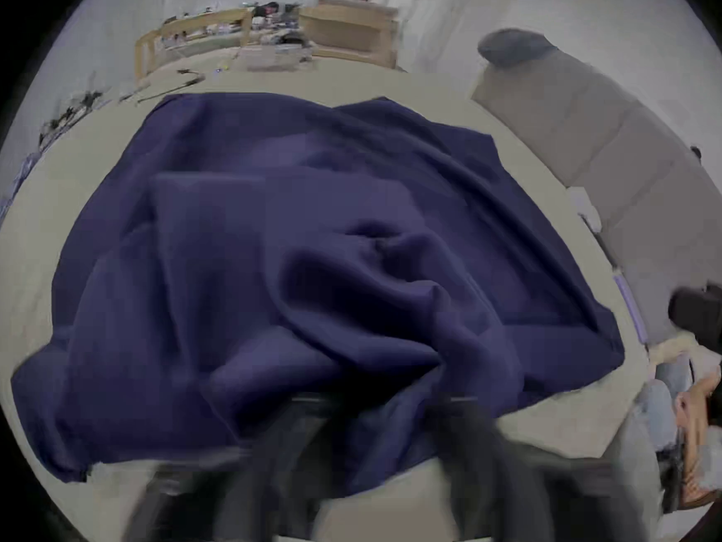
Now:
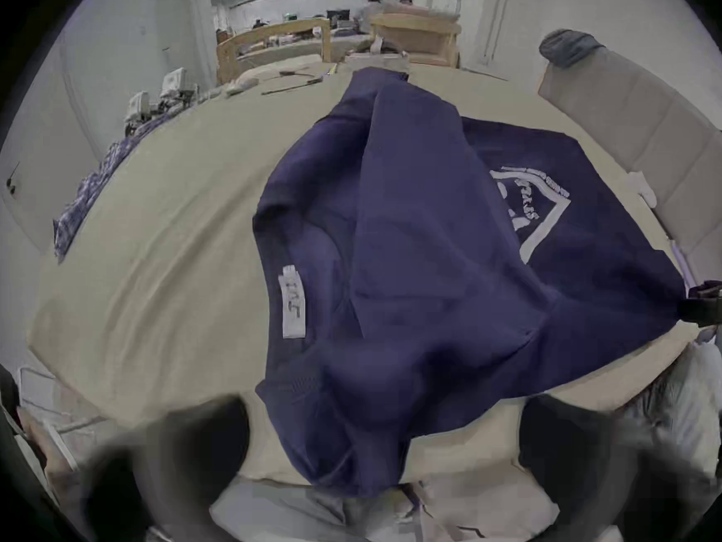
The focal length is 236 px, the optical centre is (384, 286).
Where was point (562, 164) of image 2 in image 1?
[487, 171]
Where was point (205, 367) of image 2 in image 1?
out of view
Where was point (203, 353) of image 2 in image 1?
out of view
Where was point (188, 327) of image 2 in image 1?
out of view
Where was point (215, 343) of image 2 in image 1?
out of view
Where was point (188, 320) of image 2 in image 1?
out of view
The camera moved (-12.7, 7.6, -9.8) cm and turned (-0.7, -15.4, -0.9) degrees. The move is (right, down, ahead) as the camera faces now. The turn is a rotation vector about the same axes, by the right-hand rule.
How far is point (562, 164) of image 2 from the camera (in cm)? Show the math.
Same point in image 1: (487, 171)
Lens distortion: too large to triangulate
Depth ≈ 30.0 cm
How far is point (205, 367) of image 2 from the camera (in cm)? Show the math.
Same point in image 1: out of view, so can't triangulate
Depth ≈ 13.9 cm
